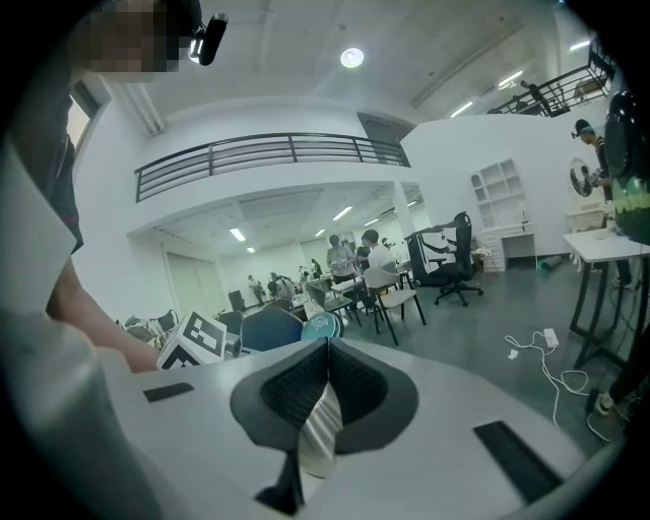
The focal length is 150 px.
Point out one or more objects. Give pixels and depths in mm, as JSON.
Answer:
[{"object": "railed mezzanine gallery", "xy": [274, 152], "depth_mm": 2571}]

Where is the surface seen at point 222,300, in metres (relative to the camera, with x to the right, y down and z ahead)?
(-4.320, 1.598, 5.538)

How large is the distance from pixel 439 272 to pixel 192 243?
6.006 m

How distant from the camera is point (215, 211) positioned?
2.732 meters

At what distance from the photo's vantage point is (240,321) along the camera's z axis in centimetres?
129.9

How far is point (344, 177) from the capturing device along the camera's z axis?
282.8 cm

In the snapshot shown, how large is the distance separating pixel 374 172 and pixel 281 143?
208.2 centimetres

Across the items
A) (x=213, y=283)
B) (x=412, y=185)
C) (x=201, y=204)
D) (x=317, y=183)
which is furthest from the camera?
(x=213, y=283)

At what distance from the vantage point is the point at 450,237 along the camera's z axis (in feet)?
9.099

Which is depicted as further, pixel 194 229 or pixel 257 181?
pixel 194 229

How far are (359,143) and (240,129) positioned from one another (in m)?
2.865

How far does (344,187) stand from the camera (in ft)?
10.098

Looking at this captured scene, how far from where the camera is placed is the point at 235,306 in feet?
19.707

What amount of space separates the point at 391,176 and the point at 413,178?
36.16 inches

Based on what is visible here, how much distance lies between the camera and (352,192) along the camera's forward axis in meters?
3.944

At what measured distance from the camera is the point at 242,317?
1.319m

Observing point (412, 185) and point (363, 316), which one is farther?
point (412, 185)

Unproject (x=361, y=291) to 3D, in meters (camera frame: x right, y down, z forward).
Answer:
(0.544, 0.498, 2.441)
